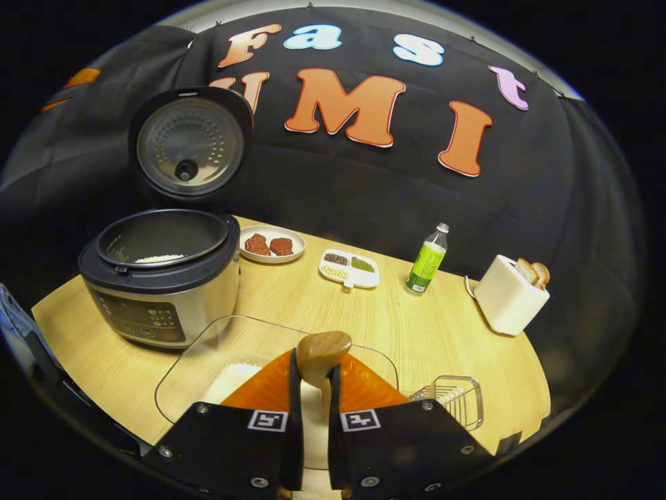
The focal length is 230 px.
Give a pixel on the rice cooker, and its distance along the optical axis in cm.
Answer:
(161, 278), 17.7 cm

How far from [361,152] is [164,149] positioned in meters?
0.574

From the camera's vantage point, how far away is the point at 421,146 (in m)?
0.609

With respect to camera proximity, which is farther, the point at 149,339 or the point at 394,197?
the point at 394,197

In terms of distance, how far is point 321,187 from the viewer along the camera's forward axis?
737 mm

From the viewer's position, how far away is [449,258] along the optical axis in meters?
0.744

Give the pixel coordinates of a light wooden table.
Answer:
[421,333]

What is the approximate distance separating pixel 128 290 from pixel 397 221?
74.0 cm

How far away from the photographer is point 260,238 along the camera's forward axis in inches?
25.09

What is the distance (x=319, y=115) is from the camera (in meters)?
0.617

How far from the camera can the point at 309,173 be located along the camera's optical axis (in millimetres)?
722

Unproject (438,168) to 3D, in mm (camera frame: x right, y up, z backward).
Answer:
(349, 301, -628)

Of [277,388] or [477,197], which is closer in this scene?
[277,388]

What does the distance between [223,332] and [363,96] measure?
0.805 meters

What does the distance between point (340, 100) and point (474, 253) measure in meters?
0.765

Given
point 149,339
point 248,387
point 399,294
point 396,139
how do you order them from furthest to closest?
point 396,139
point 399,294
point 149,339
point 248,387

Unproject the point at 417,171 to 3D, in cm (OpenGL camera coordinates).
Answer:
(27.9, 28.7, -64.9)

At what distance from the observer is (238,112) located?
23.6 centimetres

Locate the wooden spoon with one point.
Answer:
(322,349)

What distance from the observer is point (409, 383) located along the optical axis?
0.274 meters

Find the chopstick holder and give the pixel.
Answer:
(452, 399)
